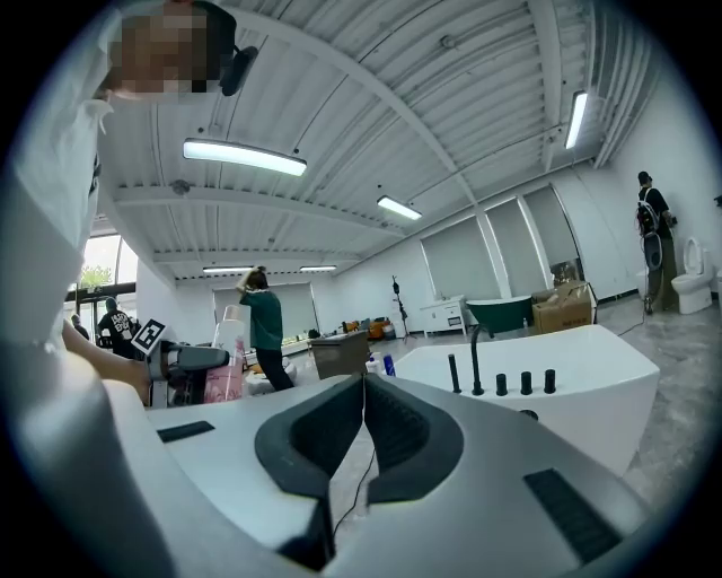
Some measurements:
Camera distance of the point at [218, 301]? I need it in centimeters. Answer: 426.9 cm.
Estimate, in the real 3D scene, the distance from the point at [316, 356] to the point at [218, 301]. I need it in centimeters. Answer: 410.5 cm.
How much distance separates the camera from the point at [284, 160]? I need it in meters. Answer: 1.354 m.
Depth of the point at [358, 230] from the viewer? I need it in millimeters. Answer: 4013 mm.
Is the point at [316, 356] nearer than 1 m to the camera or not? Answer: No.
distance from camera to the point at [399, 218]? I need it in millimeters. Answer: 3785 mm.
